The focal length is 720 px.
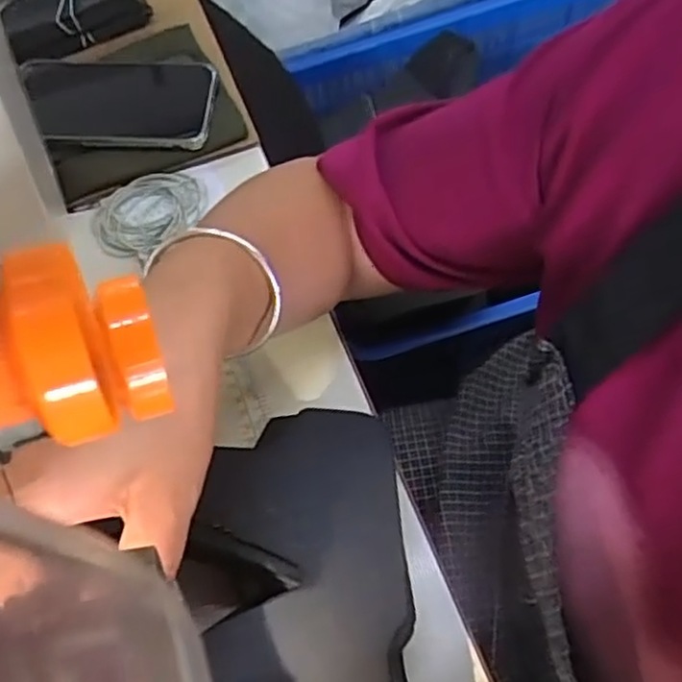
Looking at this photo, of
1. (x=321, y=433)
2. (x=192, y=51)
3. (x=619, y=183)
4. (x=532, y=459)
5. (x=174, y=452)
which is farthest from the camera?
(x=192, y=51)

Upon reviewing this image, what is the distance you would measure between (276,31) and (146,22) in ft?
1.035

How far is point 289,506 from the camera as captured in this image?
1.173ft

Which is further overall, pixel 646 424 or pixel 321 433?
pixel 321 433

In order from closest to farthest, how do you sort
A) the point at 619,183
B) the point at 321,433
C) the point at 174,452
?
the point at 174,452
the point at 619,183
the point at 321,433

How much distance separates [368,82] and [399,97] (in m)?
0.174

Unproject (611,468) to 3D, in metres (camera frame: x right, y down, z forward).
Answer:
(0.119, 0.056, 0.315)

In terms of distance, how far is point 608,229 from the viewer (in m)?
0.301

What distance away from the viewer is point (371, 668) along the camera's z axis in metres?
0.323

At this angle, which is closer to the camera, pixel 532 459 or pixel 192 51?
pixel 532 459

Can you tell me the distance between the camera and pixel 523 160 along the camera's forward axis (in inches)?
12.93

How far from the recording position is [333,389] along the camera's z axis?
1.523 feet

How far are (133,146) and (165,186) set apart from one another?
0.041 meters

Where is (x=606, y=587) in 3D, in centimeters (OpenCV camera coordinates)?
(11.7, 10.8, 31.6)

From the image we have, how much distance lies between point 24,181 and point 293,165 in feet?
0.523

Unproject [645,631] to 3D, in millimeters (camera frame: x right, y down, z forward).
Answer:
(128, 122, 302)

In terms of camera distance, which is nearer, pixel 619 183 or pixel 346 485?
pixel 619 183

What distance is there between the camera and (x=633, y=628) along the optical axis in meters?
0.306

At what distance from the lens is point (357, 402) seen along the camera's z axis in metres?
0.459

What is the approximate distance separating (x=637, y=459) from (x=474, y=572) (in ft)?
0.969

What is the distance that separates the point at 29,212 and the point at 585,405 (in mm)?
271

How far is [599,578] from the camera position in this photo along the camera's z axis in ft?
1.042

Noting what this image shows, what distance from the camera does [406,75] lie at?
763 mm
